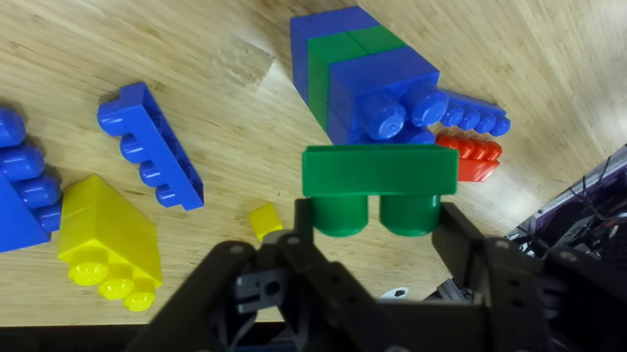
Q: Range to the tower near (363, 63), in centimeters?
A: Looks like 23.8 centimeters.
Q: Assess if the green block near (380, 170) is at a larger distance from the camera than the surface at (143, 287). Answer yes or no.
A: no
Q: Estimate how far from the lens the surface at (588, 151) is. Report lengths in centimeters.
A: I'd say 68.5 centimeters.
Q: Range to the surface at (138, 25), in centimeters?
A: I'd say 25.0 centimeters.
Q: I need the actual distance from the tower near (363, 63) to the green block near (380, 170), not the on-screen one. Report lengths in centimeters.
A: Close to 12.0 centimeters.
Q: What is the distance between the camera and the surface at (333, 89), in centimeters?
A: It's about 24.3 centimeters away.
